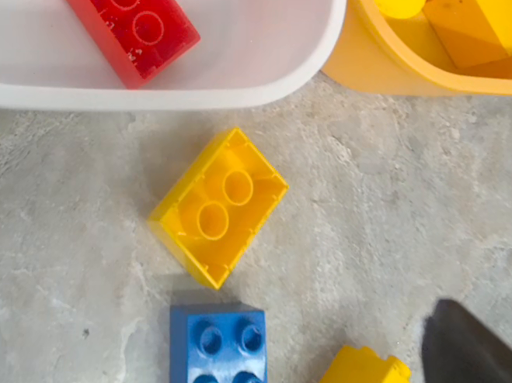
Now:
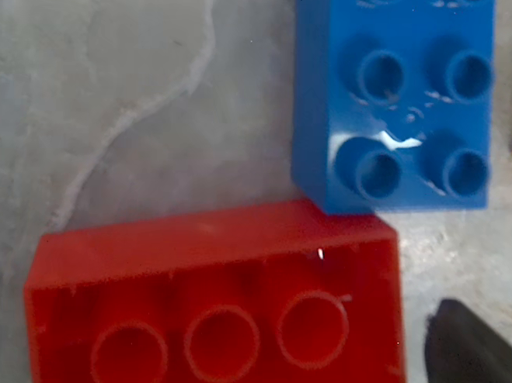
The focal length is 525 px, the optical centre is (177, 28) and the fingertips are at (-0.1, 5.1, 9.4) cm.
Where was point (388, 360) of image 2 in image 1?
out of view
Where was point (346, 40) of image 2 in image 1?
[195, 377]
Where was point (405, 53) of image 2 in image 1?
out of view
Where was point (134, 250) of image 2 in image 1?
out of view
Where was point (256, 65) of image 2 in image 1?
out of view
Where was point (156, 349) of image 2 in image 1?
out of view
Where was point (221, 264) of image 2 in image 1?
out of view
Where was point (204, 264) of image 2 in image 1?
out of view
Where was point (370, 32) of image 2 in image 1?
[207, 372]
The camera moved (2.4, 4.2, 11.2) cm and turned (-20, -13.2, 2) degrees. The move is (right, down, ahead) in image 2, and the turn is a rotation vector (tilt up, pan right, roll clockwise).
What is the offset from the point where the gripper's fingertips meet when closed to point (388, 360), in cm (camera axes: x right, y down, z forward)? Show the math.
Match in image 1: out of view, so can't triangulate
Depth ≈ 9.4 cm
Right of the camera ≈ 3.8 cm
Down from the camera ≈ 5.6 cm
Offset = (right, down, depth) − fingertips = (3.8, 5.6, 9.4) − (-0.1, 5.1, 9.4) = (3.9, 0.5, 0.0) cm
If I closed now, would that point be between the fingertips? maybe
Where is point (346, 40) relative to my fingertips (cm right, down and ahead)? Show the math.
Match in image 1: (195, 377)
Lens distortion: small, but non-square pixels can throw off triangulation
Depth ≈ 9.3 cm
Right of the camera = (x − centre x) × depth / focal length = (346 − 177) × 9.3 / 525 = 3.0 cm
Down from the camera = (y − centre y) × depth / focal length = (40 − 28) × 9.3 / 525 = 0.2 cm
Offset = (right, down, depth) − fingertips = (3.0, 0.2, 9.3) − (-0.1, 5.1, 9.4) = (3.1, -4.9, -0.1) cm
If I closed now, would that point be between the fingertips? no
